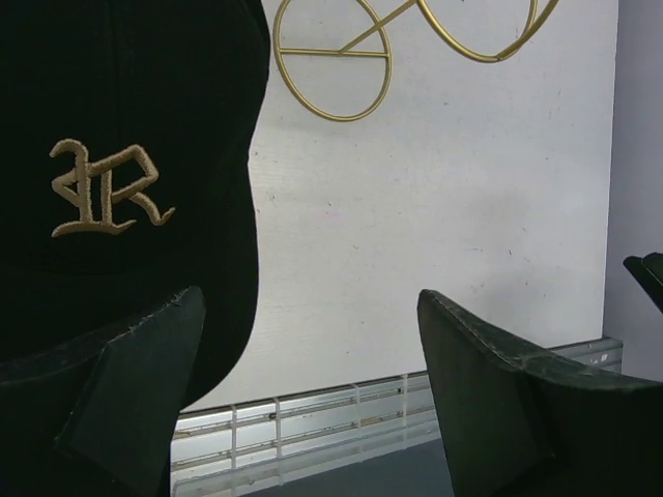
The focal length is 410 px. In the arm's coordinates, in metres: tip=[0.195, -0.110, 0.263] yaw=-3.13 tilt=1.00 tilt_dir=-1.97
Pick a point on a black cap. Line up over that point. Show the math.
Black cap: pixel (125, 155)
Going straight down, the gripper lands at: (230, 281)
Offset right in the picture ≈ -0.058 m
Offset up in the picture ≈ 0.051 m
Picture right, in the arm's axes = (cos(yaw), sin(yaw)) = (cos(-3.13), sin(-3.13)) = (-1.000, -0.012)
Picture up, in the arm's axes = (-sin(yaw), cos(yaw)) = (0.012, -1.000)
Move = offset right × picture right + offset up × picture up = -0.058 × (-1.000, -0.012) + 0.051 × (0.012, -1.000) = (0.059, -0.050) m
Target = tip + move = (0.195, -0.110) + (0.059, -0.050) = (0.254, -0.160) m
Distance to move = √(0.059² + (-0.050)²) = 0.077 m
Lined up to begin with (within 0.02 m)? 0.077 ≥ 0.02, so no
